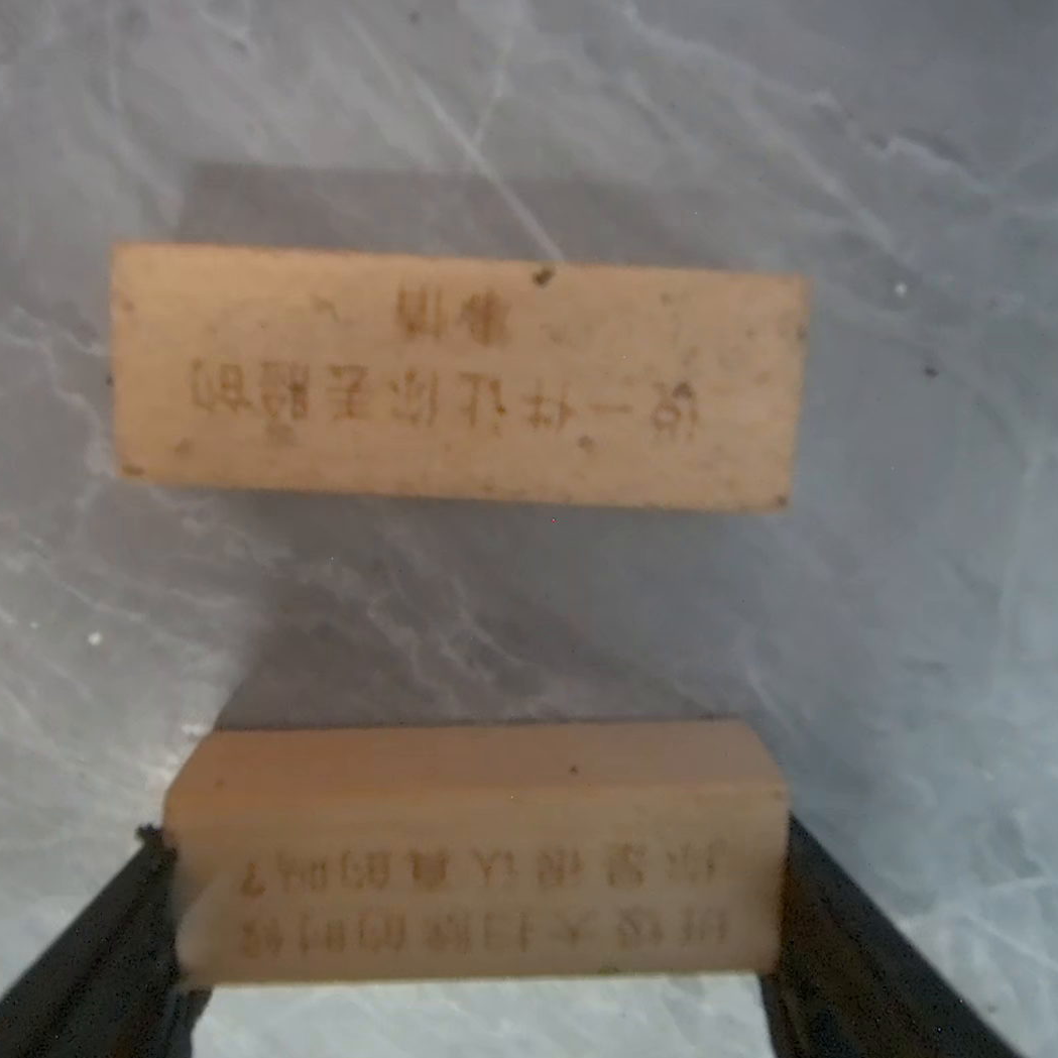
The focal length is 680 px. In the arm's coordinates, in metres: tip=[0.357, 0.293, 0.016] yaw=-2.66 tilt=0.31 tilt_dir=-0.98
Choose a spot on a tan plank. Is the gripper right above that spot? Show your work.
Tan plank: at (338, 372)
Where the gripper would land: (474, 846)
Error right in the picture ~ -0.014 m
Error up in the picture ~ 0.062 m
Picture right, in the arm's axes = (cos(yaw), sin(yaw)) = (cos(-2.66), sin(-2.66)) = (-0.886, -0.463)
Picture up, in the arm's axes = (-sin(yaw), cos(yaw)) = (0.463, -0.886)
Move = error right * picture right + error up * picture up = -0.014 * (-0.886, -0.463) + 0.062 * (0.463, -0.886) = (0.041, -0.048) m
New position = tip + move = (0.357, 0.293) + (0.041, -0.048) = (0.398, 0.245) m
Length of the move = sqrt(0.041**2 + (-0.048)**2) = 0.063 m
Lined up (within 0.02 m)? 0.063 >= 0.02, so no
